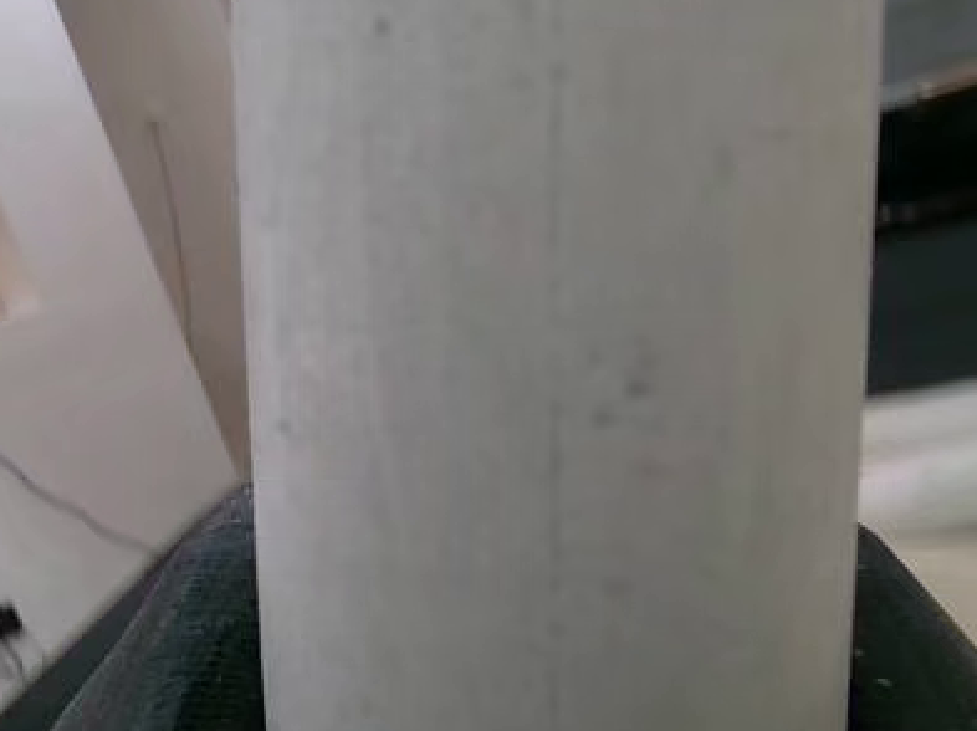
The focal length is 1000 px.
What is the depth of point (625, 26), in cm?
5.3
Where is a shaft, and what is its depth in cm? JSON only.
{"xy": [555, 401], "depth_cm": 5.4}
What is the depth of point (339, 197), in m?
0.056
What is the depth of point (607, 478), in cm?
5.4
